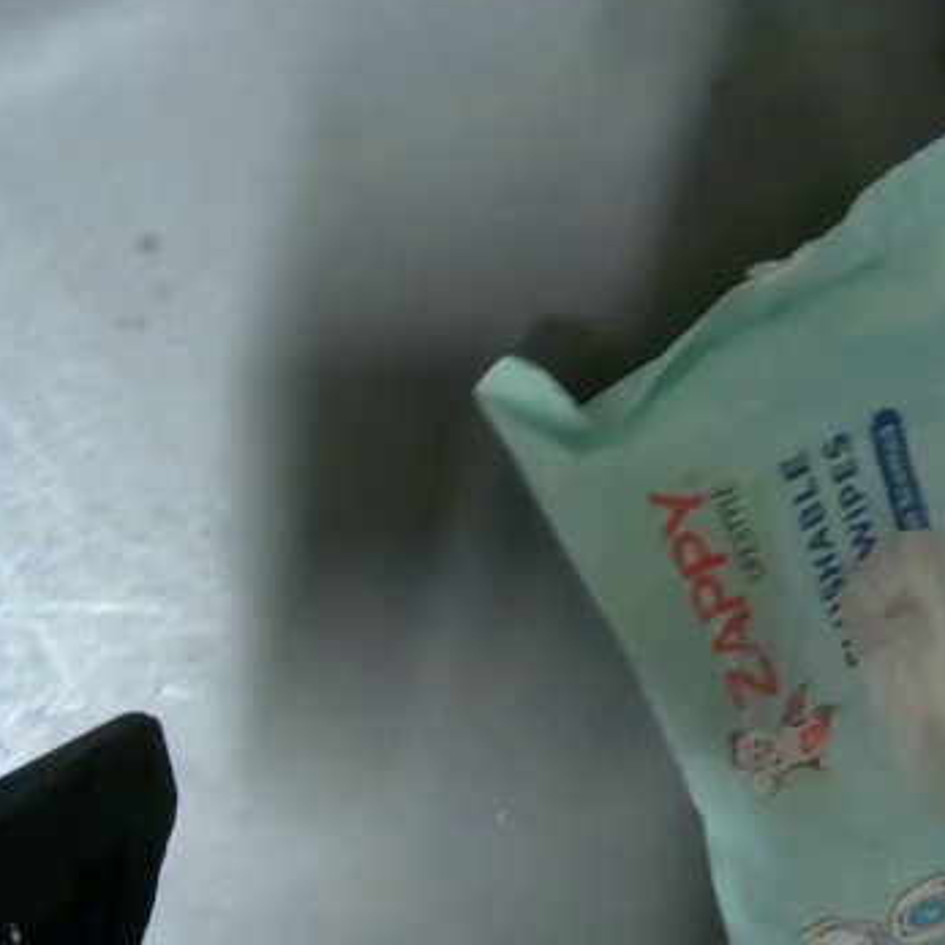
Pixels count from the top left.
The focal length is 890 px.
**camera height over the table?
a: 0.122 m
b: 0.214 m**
a

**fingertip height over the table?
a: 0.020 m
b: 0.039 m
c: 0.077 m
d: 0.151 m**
b

